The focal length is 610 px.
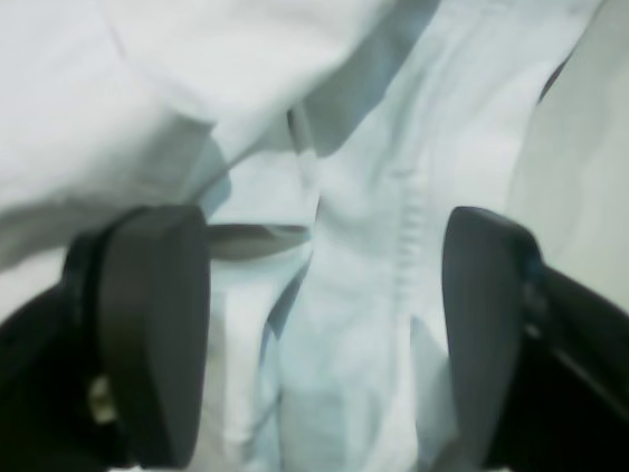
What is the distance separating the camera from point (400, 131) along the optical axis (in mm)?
177

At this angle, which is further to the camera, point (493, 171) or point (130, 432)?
point (493, 171)

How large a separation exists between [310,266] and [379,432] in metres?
0.050

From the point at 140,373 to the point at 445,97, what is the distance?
0.126 meters

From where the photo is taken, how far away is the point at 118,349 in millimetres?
83

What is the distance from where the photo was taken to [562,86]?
7.01 inches

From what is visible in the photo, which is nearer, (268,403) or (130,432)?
(130,432)

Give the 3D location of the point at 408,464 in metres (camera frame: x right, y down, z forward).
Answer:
(0.026, 0.062, 0.161)

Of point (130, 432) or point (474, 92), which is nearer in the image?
point (130, 432)

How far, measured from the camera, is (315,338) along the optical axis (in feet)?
0.558

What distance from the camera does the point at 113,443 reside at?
90mm

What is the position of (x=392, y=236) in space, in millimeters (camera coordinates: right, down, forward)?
(22, 0, 174)

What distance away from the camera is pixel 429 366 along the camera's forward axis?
0.165m

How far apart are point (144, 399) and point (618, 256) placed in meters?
0.137

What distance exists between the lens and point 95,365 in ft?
0.279

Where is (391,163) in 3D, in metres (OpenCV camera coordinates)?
(0.022, -0.020, 0.176)

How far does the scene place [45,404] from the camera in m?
0.077

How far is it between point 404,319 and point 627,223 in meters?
0.068

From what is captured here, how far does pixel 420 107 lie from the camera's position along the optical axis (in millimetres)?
178

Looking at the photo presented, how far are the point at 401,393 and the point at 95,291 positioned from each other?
102 millimetres
